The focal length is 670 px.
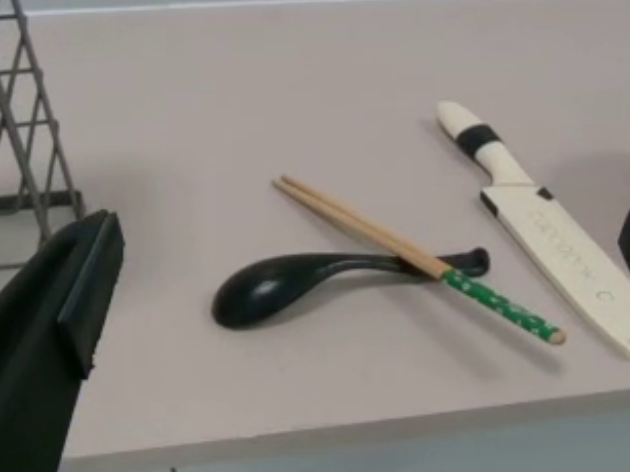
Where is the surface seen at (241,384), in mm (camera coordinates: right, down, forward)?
(-37, 75, 335)

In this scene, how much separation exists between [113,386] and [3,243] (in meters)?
0.15

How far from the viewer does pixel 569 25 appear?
29.27 inches

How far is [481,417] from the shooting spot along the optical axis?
32.4 cm

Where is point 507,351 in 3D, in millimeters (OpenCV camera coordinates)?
(102, 62, 352)

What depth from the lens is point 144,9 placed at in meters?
0.77

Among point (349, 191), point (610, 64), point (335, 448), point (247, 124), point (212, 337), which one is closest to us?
point (335, 448)

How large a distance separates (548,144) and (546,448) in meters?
0.25

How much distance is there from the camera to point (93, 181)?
0.48 meters

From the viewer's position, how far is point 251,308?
0.36 m

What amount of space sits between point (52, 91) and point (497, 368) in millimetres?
459

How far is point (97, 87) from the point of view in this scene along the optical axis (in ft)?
2.00

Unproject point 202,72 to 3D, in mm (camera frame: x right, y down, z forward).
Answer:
(-105, -150, 634)

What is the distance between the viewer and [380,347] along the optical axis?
0.35m

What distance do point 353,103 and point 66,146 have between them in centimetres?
23.6

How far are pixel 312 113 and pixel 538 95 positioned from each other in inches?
8.03

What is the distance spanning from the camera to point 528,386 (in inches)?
13.07

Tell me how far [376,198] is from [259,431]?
0.21 metres

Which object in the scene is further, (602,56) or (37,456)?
(602,56)

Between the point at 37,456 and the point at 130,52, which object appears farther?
the point at 130,52

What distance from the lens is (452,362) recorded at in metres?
0.35

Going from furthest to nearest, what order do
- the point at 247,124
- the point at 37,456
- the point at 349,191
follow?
the point at 247,124, the point at 349,191, the point at 37,456

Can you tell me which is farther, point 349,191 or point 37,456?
point 349,191
